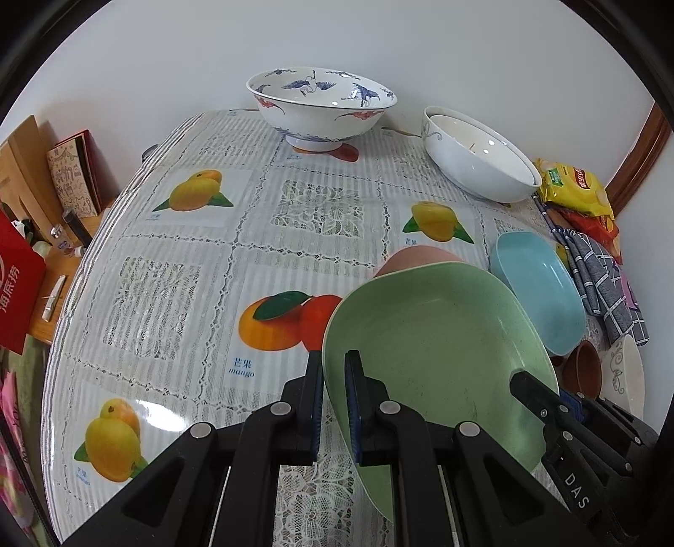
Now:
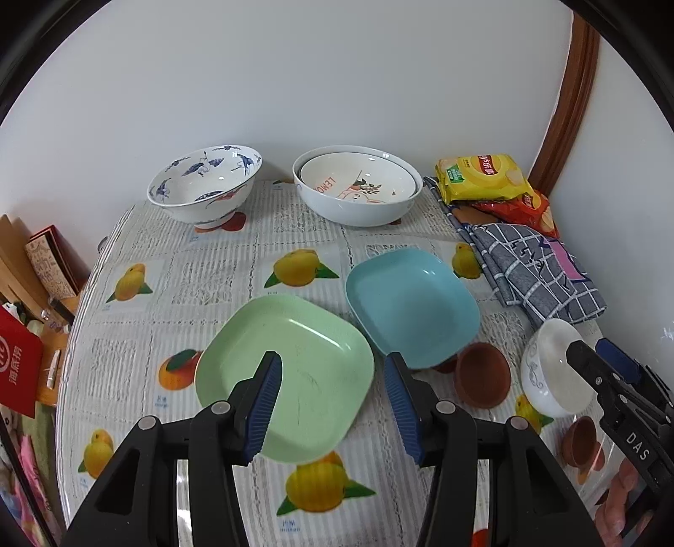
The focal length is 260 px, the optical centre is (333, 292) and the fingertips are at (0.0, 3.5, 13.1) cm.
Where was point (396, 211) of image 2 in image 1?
[521, 193]
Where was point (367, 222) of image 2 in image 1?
[493, 195]
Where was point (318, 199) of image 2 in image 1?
[458, 154]
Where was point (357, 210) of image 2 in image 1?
[489, 179]
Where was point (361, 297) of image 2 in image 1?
[504, 271]
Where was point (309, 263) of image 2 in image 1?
[449, 219]
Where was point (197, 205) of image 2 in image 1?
[328, 112]
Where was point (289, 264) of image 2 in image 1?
[428, 212]
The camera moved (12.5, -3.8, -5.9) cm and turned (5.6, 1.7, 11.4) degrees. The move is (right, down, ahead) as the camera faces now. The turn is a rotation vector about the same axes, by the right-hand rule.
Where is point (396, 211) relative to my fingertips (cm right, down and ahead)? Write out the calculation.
Match in image 1: (521, 193)
Lens distortion: too large to triangulate
Estimated depth ~ 32.4 cm
Right of the camera ~ 8.4 cm
Down from the camera ~ -10.8 cm
Offset = (right, down, depth) - fingertips = (8.4, -10.8, 32.4) - (0.0, 3.5, 13.1) = (8.4, -14.3, 19.3) cm
Between the fingers? no
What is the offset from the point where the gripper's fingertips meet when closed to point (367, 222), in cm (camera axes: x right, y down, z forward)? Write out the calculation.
Match in image 1: (493, 195)
Lens distortion: too large to triangulate
Estimated depth ~ 33.9 cm
Right of the camera ~ 4.7 cm
Down from the camera ~ -9.4 cm
Offset = (right, down, depth) - fingertips = (4.7, -9.4, 33.9) - (0.0, 3.5, 13.1) = (4.7, -12.9, 20.8) cm
Between the fingers? no
